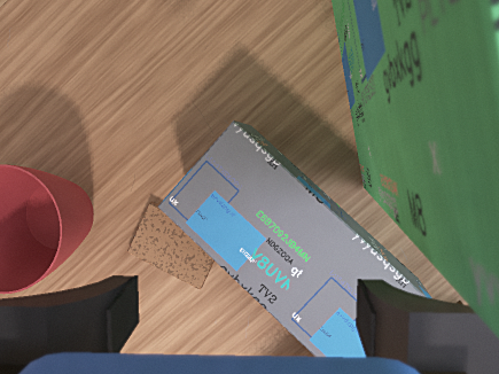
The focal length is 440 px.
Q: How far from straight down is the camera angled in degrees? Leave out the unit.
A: 11
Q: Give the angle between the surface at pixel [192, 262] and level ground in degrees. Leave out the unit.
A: 0
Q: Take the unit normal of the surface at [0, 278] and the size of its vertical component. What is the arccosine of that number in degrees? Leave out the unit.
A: 80
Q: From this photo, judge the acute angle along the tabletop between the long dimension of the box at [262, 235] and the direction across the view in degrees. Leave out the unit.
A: 42
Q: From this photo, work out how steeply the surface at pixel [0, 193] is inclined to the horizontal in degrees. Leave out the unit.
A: 76
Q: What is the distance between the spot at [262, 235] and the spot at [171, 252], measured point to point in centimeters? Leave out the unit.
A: 8
